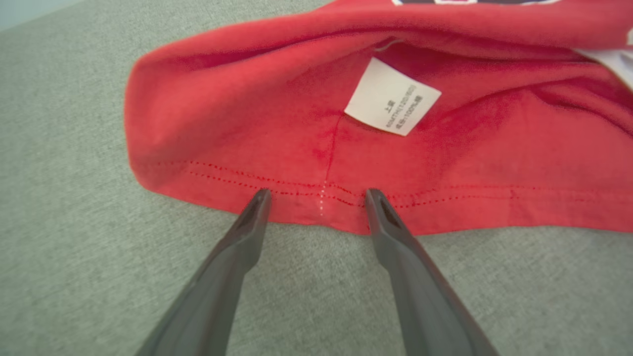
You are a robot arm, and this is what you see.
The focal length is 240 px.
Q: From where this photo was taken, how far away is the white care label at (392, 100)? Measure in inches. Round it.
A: Approximately 4 inches
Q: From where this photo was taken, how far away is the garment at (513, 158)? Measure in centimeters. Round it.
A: Approximately 10 centimeters
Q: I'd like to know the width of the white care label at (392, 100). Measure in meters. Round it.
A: Approximately 0.03 meters
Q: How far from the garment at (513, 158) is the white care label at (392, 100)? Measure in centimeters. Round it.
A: Approximately 5 centimeters
